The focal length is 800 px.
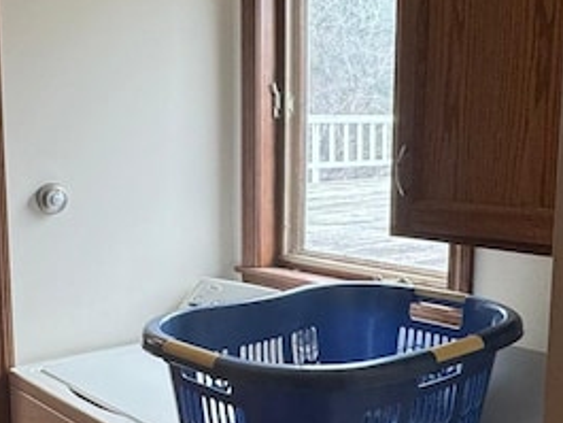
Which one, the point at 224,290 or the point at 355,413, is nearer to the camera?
the point at 355,413

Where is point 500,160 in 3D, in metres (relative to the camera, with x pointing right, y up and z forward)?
(0.36, 0.08, 1.38)

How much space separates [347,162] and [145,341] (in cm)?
113

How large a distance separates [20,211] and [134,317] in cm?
48

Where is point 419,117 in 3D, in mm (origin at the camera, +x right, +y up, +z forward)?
(249, 169, 1501)

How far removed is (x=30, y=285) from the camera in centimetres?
207

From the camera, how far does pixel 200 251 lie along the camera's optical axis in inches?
97.0

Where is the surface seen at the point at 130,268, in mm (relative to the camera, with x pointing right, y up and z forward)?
(-439, -167, 2278)

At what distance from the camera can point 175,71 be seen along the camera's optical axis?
234 centimetres

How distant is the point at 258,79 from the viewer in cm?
239

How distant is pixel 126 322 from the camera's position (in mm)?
2284

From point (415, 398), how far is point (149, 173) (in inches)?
48.9

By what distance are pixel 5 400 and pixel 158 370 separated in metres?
0.42

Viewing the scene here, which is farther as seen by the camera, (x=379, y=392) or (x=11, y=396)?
(x=11, y=396)

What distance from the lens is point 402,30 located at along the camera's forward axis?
1.52 m

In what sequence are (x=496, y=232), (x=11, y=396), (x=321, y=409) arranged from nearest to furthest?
(x=321, y=409) → (x=496, y=232) → (x=11, y=396)

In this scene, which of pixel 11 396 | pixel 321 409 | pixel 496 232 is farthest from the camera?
pixel 11 396

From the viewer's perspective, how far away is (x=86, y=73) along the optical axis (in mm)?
2135

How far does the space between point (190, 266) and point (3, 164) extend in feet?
2.24

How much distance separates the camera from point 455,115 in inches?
56.8

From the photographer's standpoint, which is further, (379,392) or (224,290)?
(224,290)

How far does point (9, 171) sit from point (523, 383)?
132 cm

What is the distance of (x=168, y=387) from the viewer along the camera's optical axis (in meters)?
1.87
